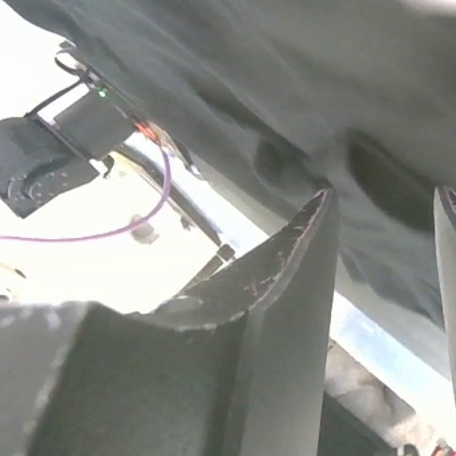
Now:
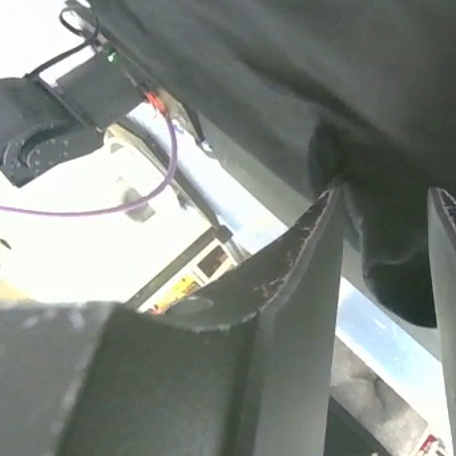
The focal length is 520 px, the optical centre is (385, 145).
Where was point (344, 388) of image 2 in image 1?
[353, 395]
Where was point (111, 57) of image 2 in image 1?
[102, 93]
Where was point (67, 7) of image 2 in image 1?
[61, 49]
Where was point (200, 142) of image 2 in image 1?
[189, 166]
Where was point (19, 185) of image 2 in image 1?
[23, 216]
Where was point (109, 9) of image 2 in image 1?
[94, 52]
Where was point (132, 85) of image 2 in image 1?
[123, 118]
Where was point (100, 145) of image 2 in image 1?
[96, 175]
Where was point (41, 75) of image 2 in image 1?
[40, 113]
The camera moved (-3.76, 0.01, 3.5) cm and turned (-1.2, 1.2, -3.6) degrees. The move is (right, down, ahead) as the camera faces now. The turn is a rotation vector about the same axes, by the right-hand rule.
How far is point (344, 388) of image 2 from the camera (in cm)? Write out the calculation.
In image 1: (353, 395)
Lens distortion: small
Without the rotation = (353, 395) rotated by (1.2, -1.2, 3.6) degrees = (327, 379)
Shift in x = 327 − 344 = -17 px
Pixels from centre = 327 − 385 = -58 px
Depth = (focal length × move right − pixels from centre × move ahead) ÷ shift = (520 × (-3.76) − (-58) × 3.5) ÷ (-17) = (-1955.2 − (-203)) ÷ (-17) = -1752.2 ÷ (-17) = 103.1 cm
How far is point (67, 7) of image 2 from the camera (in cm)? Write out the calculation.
In image 1: (61, 49)
Lens distortion: too large to triangulate
Depth ≈ 50.6 cm
